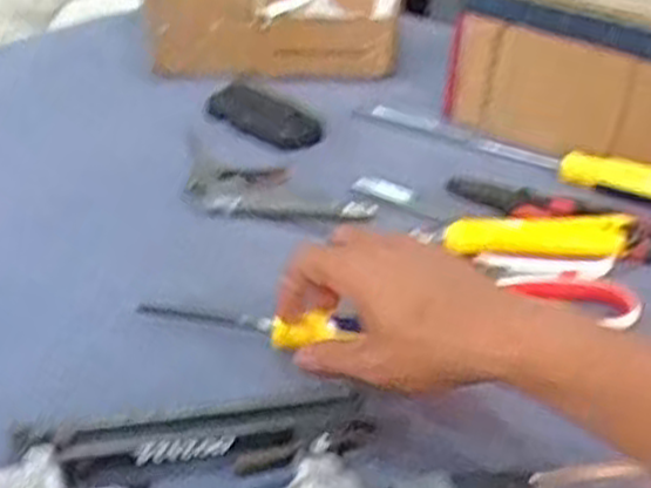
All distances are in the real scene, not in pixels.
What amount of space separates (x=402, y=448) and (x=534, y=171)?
32.4cm

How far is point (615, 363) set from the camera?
16.68 inches

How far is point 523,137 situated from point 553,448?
1.328ft

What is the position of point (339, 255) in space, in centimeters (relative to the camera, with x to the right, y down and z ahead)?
(0.7, 0.6, 48.6)

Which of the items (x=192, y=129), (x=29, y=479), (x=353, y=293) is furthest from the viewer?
(x=192, y=129)

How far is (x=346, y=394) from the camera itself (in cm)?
50.1

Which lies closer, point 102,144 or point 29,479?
point 29,479

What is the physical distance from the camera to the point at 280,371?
52.7cm

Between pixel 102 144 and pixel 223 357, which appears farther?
pixel 102 144

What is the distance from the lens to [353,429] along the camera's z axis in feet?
1.570

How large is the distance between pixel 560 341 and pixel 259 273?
23.2cm

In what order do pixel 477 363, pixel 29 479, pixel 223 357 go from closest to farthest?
1. pixel 29 479
2. pixel 477 363
3. pixel 223 357

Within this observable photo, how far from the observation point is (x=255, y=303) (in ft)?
1.871

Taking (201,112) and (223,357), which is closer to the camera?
(223,357)

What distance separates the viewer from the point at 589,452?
1.617 ft

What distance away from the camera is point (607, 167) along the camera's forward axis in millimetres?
716

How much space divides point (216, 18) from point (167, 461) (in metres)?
0.523

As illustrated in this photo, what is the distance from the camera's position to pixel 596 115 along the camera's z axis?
0.776 m

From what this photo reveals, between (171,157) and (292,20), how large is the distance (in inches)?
7.22

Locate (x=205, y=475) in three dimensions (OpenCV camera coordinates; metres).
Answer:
(-0.058, 0.113, 0.449)

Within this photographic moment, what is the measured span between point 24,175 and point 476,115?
399mm

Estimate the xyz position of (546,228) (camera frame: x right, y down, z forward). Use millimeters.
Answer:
(151, -11, 655)

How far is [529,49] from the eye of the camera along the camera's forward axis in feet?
2.329
